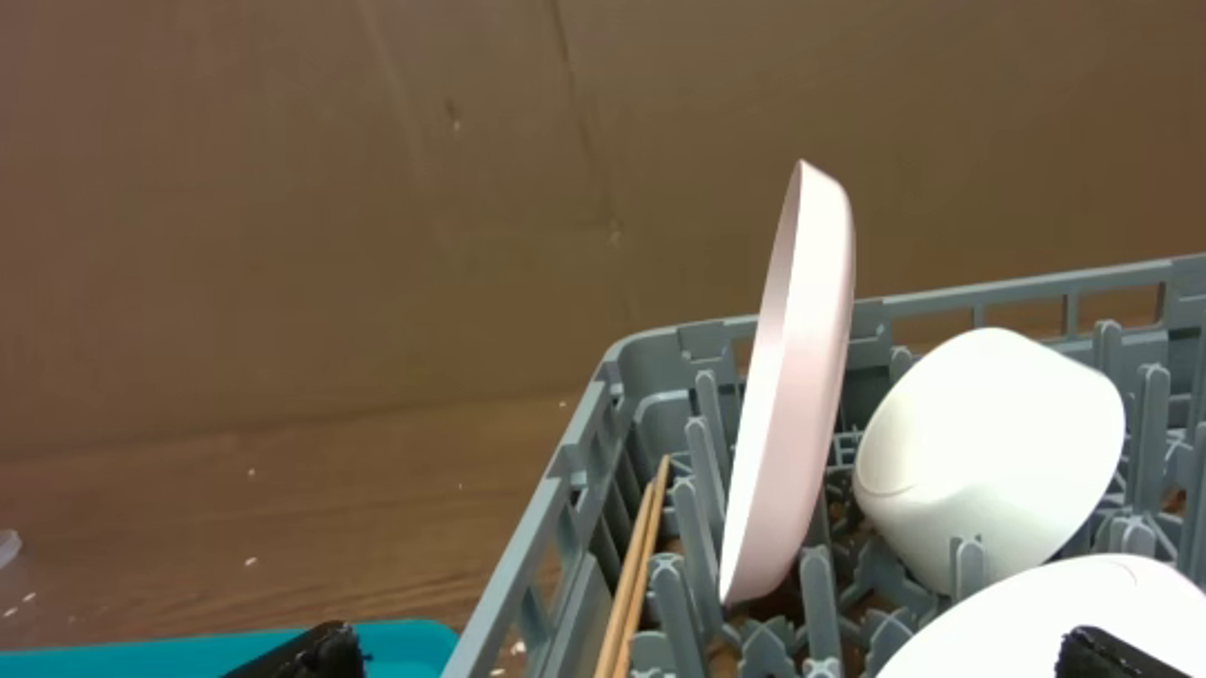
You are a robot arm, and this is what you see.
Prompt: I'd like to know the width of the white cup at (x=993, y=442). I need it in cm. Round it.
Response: About 11cm across.

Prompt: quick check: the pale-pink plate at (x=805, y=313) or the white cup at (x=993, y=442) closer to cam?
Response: The pale-pink plate, by the look of it.

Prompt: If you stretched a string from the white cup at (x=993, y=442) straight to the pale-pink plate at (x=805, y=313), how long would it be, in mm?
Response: approx 98mm

